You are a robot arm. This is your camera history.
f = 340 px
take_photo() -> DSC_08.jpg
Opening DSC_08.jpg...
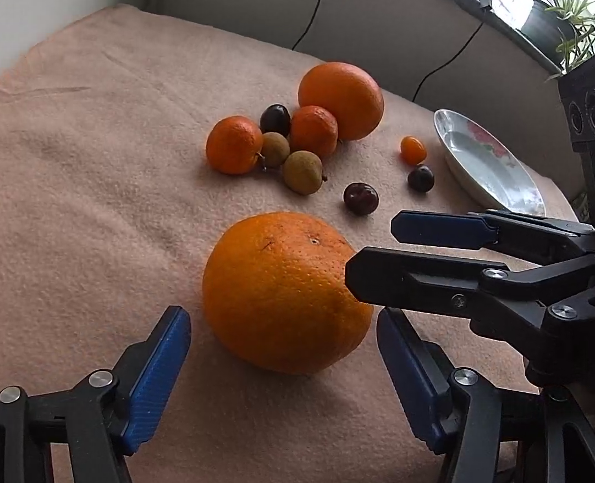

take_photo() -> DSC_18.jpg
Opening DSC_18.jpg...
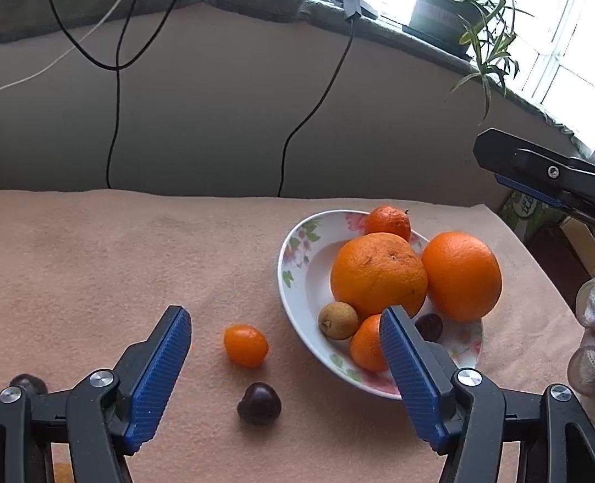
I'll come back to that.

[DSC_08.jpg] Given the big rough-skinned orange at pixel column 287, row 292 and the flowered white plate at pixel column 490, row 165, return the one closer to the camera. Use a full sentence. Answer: Comparing how far the big rough-skinned orange at pixel column 287, row 292 and the flowered white plate at pixel column 490, row 165 are from the camera, the nearer is the big rough-skinned orange.
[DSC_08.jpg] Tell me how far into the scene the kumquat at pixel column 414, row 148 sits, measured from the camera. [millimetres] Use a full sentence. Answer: The camera is separated from the kumquat at pixel column 414, row 148 by 298 millimeters.
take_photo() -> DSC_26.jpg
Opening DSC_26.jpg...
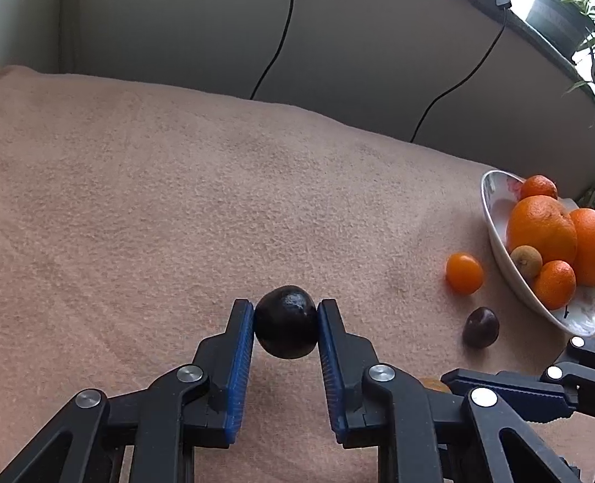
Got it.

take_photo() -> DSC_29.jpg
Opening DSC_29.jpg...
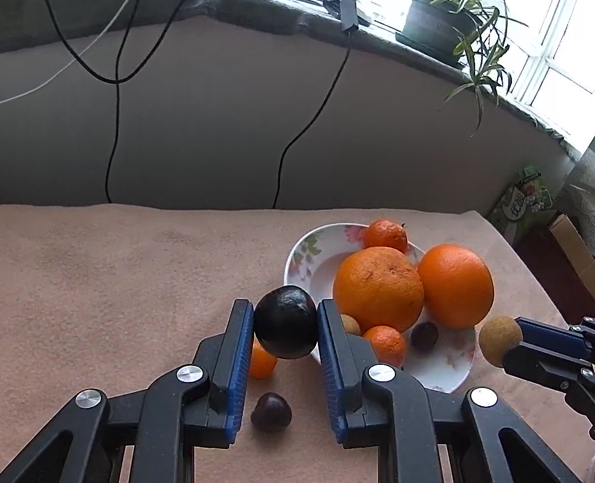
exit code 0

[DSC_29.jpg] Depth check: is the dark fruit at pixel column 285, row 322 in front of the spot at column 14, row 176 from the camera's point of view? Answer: Yes.
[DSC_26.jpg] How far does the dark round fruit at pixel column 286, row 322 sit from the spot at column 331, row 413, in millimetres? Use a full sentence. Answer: In the real scene, the spot at column 331, row 413 and the dark round fruit at pixel column 286, row 322 are separated by 41 millimeters, point to point.
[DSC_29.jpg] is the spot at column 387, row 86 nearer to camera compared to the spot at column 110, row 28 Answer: No.
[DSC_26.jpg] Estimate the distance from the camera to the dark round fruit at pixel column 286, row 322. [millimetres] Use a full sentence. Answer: The camera sees the dark round fruit at pixel column 286, row 322 at a depth of 113 millimeters.
